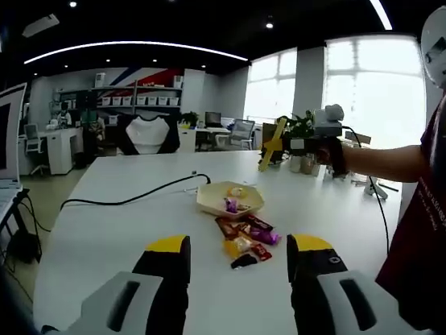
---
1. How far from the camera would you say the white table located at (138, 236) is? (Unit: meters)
0.326
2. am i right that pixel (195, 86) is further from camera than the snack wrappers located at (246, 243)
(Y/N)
Y
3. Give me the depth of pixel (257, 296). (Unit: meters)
0.214
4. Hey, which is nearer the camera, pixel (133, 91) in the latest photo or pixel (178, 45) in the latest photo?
pixel (178, 45) in the latest photo
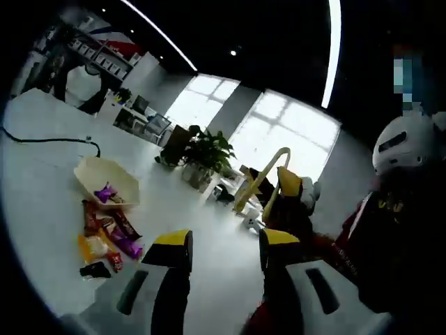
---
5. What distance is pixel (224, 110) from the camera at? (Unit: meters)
2.918
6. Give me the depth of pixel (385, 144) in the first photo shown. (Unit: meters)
1.417
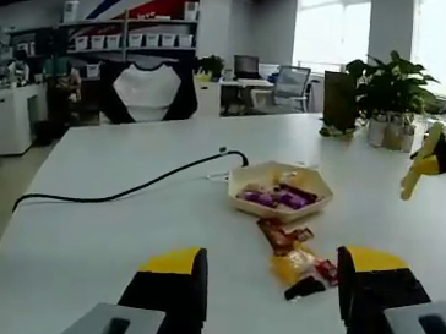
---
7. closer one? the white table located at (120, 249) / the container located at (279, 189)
white table
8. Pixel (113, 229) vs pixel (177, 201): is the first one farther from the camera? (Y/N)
N
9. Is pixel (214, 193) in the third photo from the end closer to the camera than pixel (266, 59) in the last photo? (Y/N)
Y
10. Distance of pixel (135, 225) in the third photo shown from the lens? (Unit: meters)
0.412
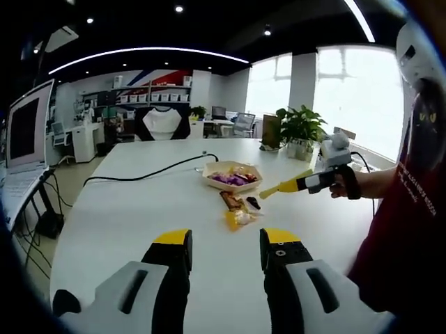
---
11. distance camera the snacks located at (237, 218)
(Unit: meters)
0.311
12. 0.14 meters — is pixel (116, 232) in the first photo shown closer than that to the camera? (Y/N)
N
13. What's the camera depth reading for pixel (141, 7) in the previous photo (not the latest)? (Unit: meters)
4.230
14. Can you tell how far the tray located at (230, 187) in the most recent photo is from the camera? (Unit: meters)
0.417
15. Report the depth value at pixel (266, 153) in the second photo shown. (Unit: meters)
2.447
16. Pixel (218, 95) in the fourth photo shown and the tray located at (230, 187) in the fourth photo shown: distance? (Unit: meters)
5.264
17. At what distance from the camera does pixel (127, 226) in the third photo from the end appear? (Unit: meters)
0.237
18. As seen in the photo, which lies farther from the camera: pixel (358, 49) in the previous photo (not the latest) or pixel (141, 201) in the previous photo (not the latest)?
pixel (358, 49) in the previous photo (not the latest)
